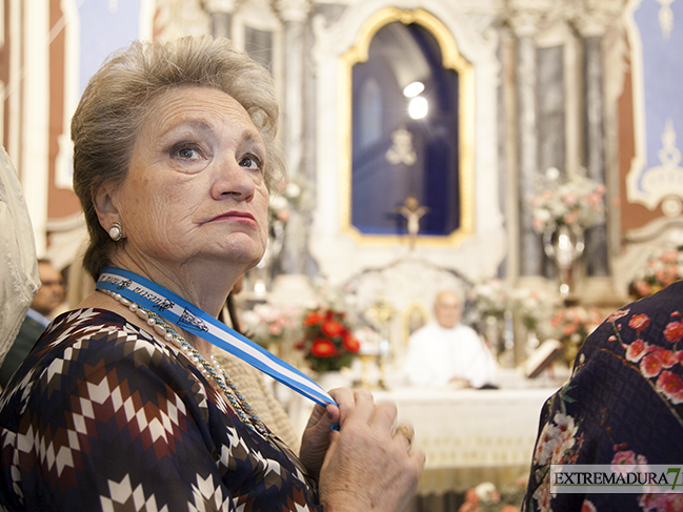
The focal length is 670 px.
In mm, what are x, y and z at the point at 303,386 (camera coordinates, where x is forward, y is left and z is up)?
(1389, 78, -268)

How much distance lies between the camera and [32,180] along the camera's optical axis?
6024 mm

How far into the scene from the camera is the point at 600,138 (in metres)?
6.99

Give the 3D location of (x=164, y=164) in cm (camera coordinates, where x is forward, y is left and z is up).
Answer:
(139, 36, 19)

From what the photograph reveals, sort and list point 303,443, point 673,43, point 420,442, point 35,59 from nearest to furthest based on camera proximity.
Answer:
point 303,443, point 420,442, point 35,59, point 673,43

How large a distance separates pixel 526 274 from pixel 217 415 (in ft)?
20.2

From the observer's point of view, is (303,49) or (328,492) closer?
(328,492)

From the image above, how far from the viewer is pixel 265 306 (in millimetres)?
5709

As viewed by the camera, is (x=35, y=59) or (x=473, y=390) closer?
(x=473, y=390)

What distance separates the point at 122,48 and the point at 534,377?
419 centimetres

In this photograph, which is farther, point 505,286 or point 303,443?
point 505,286

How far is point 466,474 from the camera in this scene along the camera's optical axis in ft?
15.7

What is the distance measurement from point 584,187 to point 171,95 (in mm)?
5902

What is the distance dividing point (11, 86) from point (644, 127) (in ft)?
20.7

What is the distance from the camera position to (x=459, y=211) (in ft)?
23.1

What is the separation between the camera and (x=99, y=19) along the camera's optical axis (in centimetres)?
630

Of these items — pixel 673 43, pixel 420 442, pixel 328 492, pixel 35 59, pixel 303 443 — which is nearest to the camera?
pixel 328 492

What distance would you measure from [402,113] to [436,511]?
160 inches

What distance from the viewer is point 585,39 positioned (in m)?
7.05

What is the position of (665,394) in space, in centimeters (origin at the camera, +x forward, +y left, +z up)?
(105, -51, -22)

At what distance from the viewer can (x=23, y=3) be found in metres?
6.04

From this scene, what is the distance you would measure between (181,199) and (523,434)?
3.75m

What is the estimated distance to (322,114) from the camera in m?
6.85
